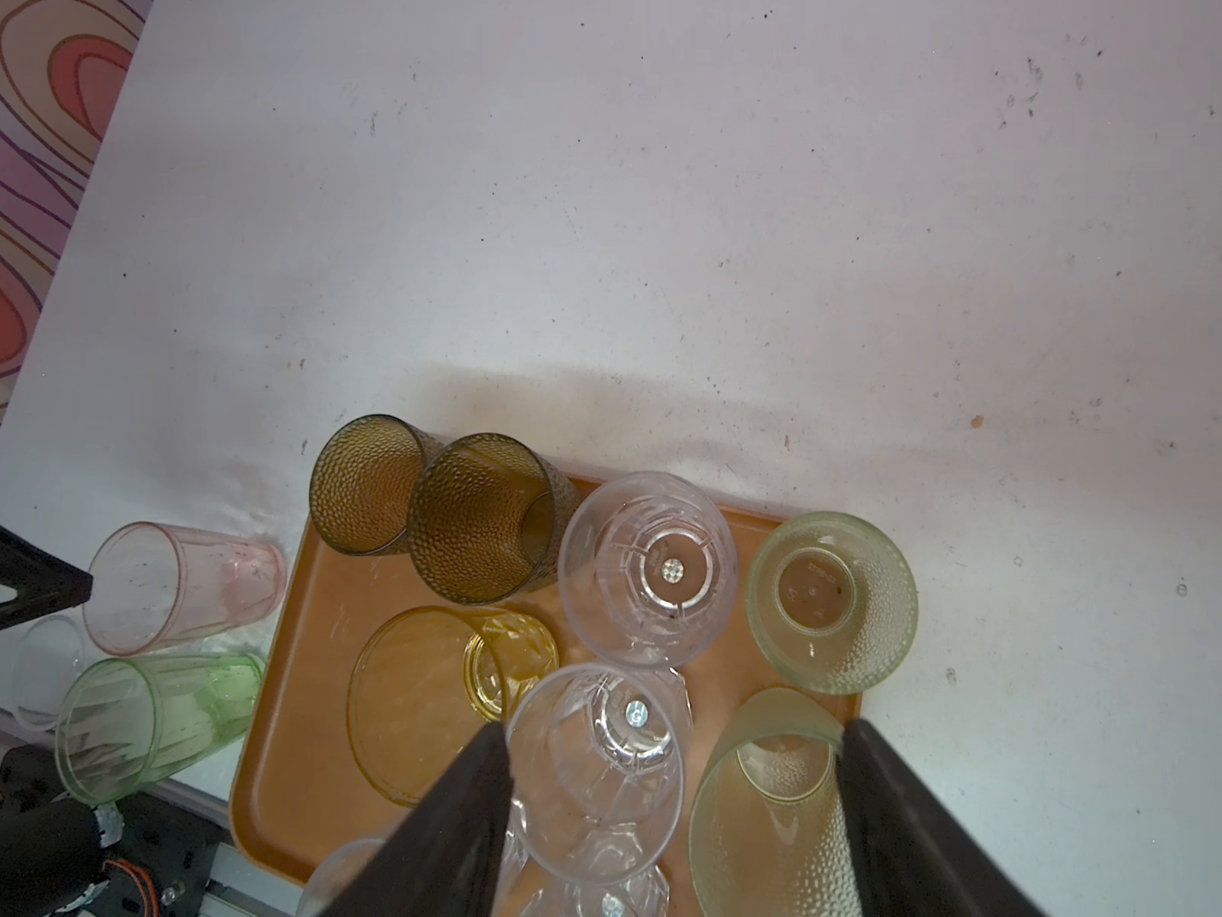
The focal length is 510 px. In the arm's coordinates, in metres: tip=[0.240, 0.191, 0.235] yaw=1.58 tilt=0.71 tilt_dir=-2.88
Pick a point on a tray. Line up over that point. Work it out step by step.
Tray: at (306, 804)
Spot straight below the gripper: (737, 630)
Gap right in the picture ~ -0.288 m
Gap up in the picture ~ -0.108 m
Picture right, in the arm's axes = (cos(yaw), sin(yaw)) = (cos(1.58), sin(1.58)) = (-0.009, 1.000)
Picture up, in the arm's axes = (-sin(yaw), cos(yaw)) = (-1.000, -0.009)
Move = gap right * picture right + gap up * picture up = -0.288 * (-0.009, 1.000) + (-0.108) * (-1.000, -0.009) = (0.111, -0.287) m
New position = tip + move = (0.240, 0.191) + (0.111, -0.287) = (0.351, -0.096) m
Distance to move = sqrt(0.111**2 + (-0.287)**2) = 0.308 m
Lined up to begin with (within 0.02 m)? 0.308 >= 0.02, so no
